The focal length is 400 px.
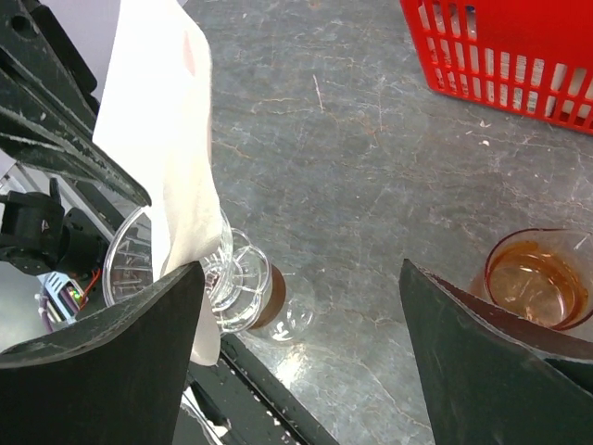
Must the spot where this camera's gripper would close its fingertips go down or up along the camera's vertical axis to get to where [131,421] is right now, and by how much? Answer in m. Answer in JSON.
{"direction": "down", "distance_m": 0.026}

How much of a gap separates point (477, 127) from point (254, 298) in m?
0.32

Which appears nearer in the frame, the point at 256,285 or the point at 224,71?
the point at 256,285

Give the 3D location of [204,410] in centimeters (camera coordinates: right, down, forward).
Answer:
(-10.4, 21.2, 45.1)

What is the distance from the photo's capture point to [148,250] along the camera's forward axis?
31.9 centimetres

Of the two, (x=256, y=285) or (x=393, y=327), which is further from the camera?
(x=393, y=327)

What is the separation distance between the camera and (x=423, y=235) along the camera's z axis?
0.43m

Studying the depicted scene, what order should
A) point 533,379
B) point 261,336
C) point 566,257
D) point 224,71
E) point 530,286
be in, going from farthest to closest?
point 224,71, point 261,336, point 530,286, point 566,257, point 533,379

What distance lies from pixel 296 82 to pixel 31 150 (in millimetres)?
432

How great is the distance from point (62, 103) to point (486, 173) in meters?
0.40

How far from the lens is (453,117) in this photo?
0.47 metres

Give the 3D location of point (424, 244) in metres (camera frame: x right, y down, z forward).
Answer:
(0.139, 0.024, 0.429)

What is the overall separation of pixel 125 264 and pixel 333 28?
0.46 m

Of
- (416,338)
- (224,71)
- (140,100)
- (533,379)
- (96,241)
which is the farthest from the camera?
(224,71)

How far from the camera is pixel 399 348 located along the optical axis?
0.40m

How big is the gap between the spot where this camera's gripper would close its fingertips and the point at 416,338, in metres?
0.05

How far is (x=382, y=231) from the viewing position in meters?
0.45

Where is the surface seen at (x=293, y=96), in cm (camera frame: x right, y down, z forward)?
(-0.4, -17.8, 56.6)

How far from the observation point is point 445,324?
102 millimetres

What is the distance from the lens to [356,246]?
0.46 m

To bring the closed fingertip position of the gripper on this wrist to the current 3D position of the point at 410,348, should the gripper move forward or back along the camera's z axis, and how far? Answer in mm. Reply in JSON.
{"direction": "forward", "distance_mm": 248}

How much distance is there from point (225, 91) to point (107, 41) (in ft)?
0.97

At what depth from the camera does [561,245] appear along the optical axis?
276mm

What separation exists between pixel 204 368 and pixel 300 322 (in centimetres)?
12.8

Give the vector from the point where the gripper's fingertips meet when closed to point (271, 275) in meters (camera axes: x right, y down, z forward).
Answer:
(-0.023, 0.030, 0.213)

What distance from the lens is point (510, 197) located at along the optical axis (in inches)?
16.24

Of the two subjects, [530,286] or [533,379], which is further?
[530,286]
